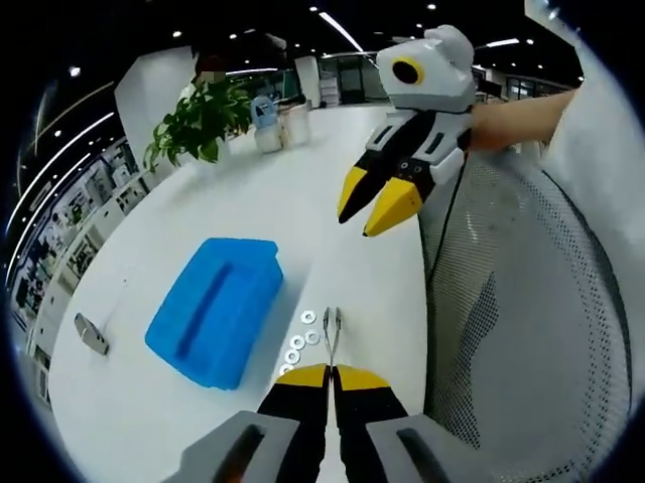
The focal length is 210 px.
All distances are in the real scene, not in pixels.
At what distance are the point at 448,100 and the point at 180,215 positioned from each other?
588mm

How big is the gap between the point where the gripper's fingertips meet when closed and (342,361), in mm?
77

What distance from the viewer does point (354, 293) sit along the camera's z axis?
0.23m

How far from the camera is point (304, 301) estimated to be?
0.769 feet

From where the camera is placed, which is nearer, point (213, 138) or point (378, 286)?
point (378, 286)

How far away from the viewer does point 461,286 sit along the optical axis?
19.8 centimetres

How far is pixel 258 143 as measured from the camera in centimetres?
60.4

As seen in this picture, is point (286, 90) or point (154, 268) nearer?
point (154, 268)

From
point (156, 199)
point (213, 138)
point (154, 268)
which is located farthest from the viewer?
point (156, 199)

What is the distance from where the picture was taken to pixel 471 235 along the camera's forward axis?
0.663 feet

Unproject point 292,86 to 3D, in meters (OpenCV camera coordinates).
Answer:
(-0.350, -1.459, 1.301)

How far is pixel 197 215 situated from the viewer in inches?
16.39

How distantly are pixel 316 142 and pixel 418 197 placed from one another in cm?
61.7

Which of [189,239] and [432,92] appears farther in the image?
[189,239]

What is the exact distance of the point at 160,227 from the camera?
0.43 meters

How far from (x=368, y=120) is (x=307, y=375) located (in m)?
1.04

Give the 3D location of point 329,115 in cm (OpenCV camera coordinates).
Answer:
(-3.4, -86.2, 104.3)

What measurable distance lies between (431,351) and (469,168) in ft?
0.75

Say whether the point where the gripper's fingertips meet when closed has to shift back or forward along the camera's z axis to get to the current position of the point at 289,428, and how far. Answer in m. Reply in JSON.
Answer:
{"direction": "back", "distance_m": 0.066}

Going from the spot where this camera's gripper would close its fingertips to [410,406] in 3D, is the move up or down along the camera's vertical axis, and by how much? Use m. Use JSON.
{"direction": "down", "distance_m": 0.068}

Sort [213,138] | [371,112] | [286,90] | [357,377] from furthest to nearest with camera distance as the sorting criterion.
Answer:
[286,90] > [371,112] > [213,138] > [357,377]

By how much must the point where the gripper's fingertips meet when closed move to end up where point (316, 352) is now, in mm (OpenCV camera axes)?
(-21, 31, 77)

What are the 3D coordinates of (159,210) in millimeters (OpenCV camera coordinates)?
(-577, -166, 511)

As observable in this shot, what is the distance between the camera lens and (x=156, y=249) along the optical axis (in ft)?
1.18

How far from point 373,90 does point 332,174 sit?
5.93 meters

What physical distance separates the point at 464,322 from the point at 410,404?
0.09 m

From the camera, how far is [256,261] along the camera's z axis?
25.5cm
